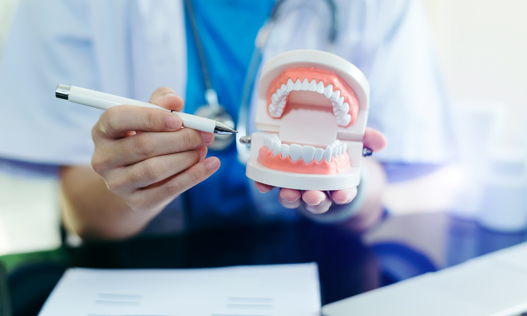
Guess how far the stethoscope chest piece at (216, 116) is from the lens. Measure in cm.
Its depth is about 47.1 cm.
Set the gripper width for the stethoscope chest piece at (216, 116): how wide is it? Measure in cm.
Around 3.8 cm across.
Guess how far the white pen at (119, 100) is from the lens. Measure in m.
Depth: 0.314 m.
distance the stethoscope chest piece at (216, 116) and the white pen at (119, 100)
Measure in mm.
That's roughly 165 mm.
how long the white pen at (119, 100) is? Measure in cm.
12.7 cm end to end.
